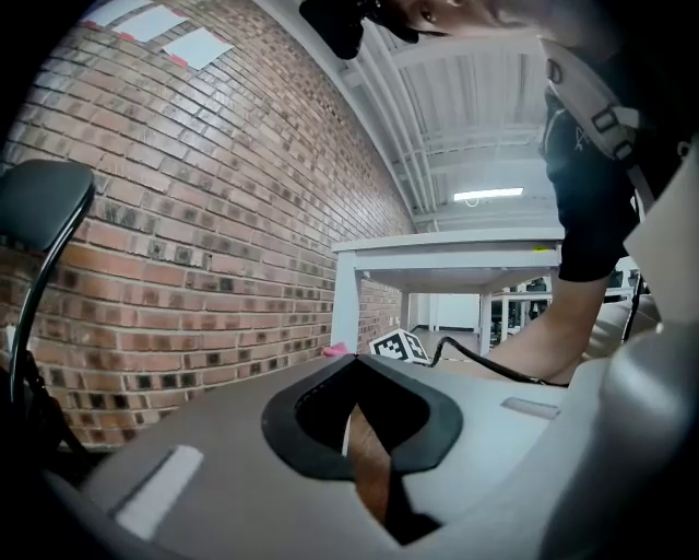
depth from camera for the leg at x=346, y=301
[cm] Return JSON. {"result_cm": 40.9}
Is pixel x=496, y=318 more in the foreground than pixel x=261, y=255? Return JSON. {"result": false}
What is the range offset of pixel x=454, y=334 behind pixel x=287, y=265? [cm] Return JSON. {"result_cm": 221.0}
